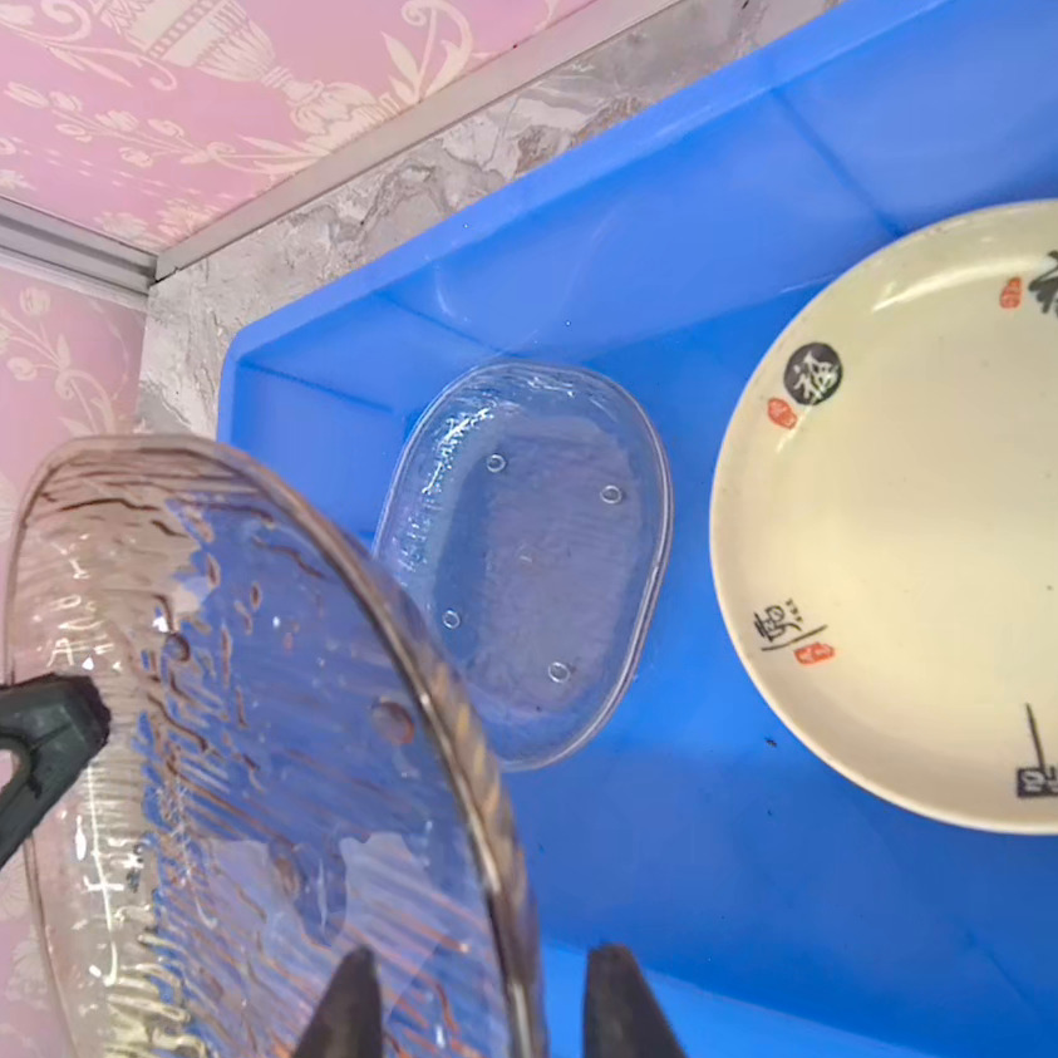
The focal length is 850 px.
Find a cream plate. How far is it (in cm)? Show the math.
Pixel: (1053, 518)
Edges: (1055, 201), (1055, 832)
Span in the image = 832 - 201 = 631 px
Physical span ≈ 14.6 cm
Distance = focal length * physical span / span in the image = 850 * 14.6 / 631 = 19.7 cm
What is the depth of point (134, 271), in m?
0.74
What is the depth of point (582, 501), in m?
0.33
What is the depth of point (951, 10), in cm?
17.1
